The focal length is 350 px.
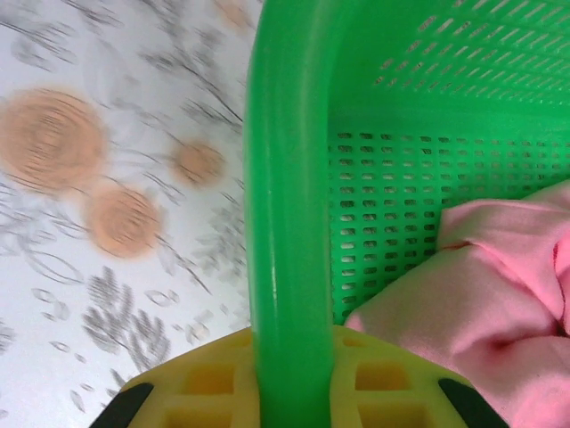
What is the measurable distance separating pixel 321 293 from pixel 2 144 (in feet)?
0.45

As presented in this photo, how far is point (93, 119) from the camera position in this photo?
13.7cm

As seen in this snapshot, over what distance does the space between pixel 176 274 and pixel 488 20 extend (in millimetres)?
147

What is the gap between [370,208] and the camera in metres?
0.17

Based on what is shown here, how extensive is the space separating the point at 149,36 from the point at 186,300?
0.367ft

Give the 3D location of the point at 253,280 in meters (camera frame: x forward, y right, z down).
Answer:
(0.062, -0.006, 0.012)

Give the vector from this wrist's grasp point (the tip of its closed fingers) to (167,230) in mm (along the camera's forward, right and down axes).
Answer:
(54, -53, -28)

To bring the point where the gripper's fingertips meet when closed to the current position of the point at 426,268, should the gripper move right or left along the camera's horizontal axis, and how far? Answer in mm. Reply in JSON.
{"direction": "right", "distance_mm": 60}

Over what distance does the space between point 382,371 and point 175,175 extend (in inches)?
4.44

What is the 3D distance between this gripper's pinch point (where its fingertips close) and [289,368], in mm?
34

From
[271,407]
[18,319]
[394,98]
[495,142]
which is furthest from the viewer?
[495,142]

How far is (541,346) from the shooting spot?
148 mm

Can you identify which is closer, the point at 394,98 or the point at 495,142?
the point at 394,98

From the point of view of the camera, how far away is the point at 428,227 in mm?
176

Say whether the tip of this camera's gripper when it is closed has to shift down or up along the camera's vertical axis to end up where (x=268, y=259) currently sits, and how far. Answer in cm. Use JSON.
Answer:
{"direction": "up", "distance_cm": 2.7}

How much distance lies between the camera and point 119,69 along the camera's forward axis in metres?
0.14

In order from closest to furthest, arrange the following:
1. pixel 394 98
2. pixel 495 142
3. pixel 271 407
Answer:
1. pixel 271 407
2. pixel 394 98
3. pixel 495 142

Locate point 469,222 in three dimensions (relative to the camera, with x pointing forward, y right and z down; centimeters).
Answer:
(16.5, 8.7, 0.4)

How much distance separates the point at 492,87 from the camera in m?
0.16

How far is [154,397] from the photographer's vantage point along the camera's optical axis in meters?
0.06

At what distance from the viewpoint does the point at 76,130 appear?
0.444 feet

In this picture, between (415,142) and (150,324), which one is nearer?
(150,324)

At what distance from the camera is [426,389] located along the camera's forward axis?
2.40 inches

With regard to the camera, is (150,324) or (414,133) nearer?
(150,324)

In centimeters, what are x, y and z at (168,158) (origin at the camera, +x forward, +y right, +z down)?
(14.6, -5.0, -2.4)

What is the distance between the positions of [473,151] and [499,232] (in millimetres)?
49
